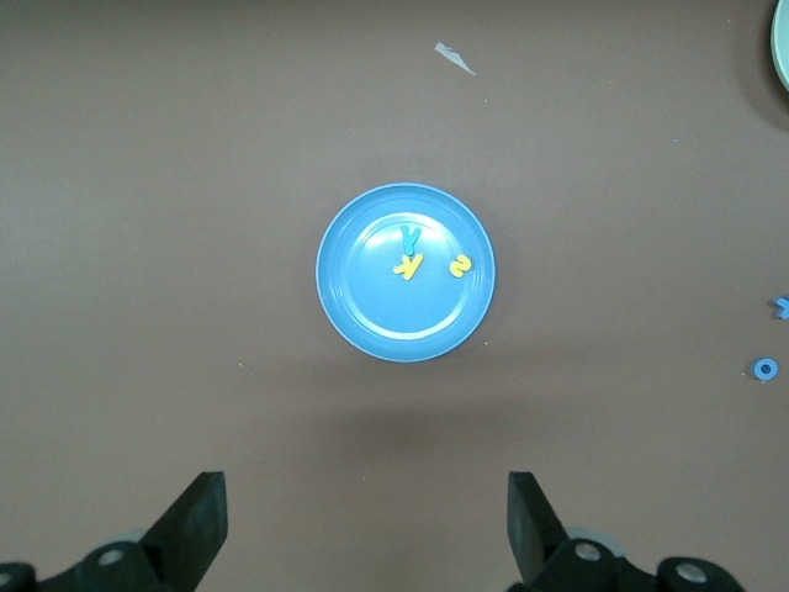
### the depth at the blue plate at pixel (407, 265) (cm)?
Roughly 53.8 cm.

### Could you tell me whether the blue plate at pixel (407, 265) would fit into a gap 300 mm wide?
Yes.

